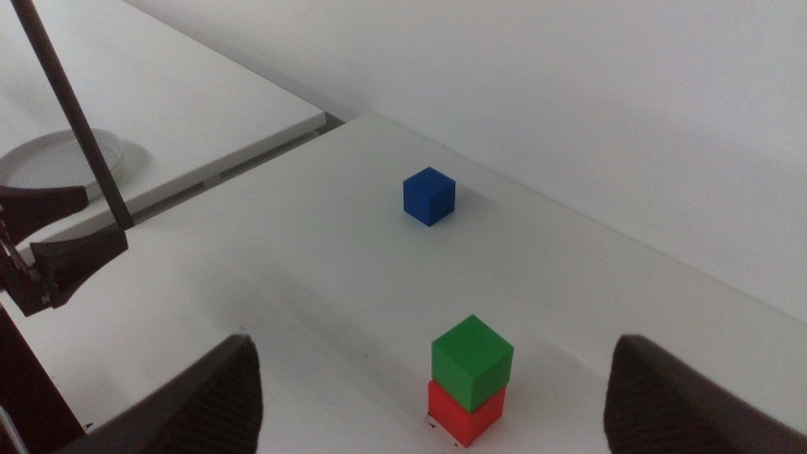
On the screen, to get to the blue cube seen at <430, 188>, which vertical direction does the green cube seen at <472, 353> need to take? up
quick one: does the red cube seen at <467, 424> move right or left to get to the white dish seen at <46, 163>? left
Considering the gripper fingers open to 3.1 centimeters, is the blue cube seen at <430, 188> too wide to fit between them? Yes or no? yes
